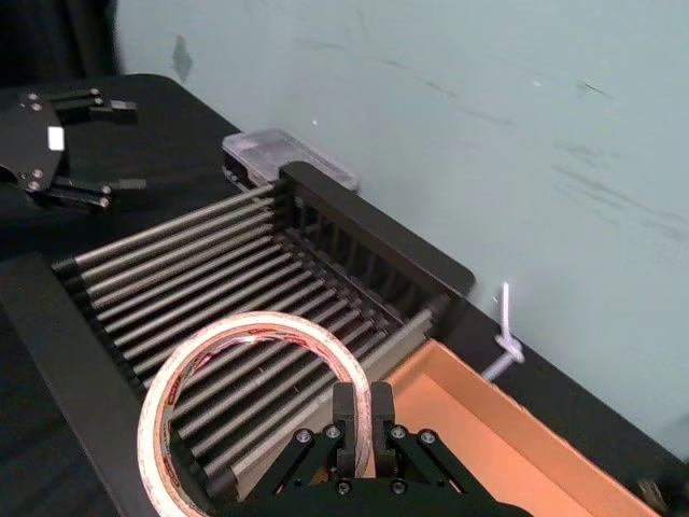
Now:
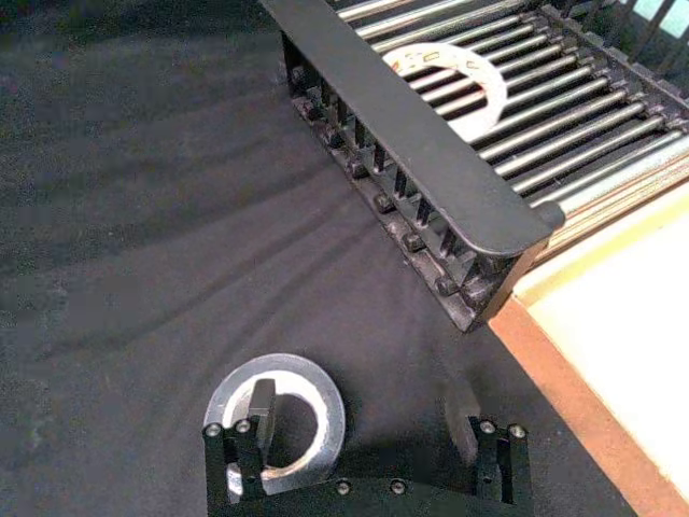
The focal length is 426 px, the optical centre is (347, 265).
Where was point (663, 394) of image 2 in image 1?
out of view
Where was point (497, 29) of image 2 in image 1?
[252, 250]
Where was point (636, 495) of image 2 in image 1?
out of view
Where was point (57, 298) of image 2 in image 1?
out of view
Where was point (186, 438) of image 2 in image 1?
out of view
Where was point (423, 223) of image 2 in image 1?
hidden
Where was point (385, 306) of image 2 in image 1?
out of view
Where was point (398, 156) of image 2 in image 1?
[91, 451]
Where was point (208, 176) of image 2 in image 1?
out of view
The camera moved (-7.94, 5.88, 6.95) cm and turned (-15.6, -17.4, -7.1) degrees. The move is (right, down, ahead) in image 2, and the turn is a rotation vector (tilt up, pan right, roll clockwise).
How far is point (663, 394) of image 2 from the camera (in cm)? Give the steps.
In image 1: out of view, so can't triangulate
Estimated depth: about 20.0 cm
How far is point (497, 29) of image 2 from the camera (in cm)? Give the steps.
In image 1: (252, 250)
Lens distortion: small
With the camera's turn undone = (252, 250) rotated by (15.6, 17.4, 7.1) degrees = (392, 127)
Parallax in x = 392 - 497 = -105 px
Pixels from centre = 392 - 347 = 45 px
Depth = (focal length * move right - pixels from centre * move ahead) / parallax = (426 * (-7.94) - 45 * 6.95) / (-105) = (-3382.44 - 312.75) / (-105) = -3695.19 / (-105) = 35.2 cm
